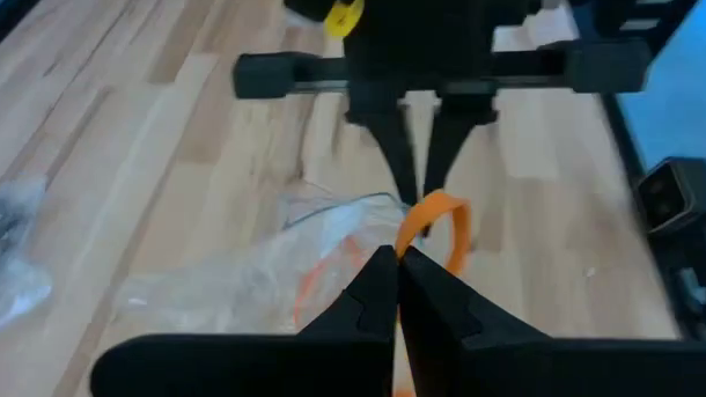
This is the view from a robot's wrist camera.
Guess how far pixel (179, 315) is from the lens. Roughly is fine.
0.28 m.
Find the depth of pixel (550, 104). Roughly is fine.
0.36 m.
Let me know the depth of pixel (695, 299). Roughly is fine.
0.26 m.
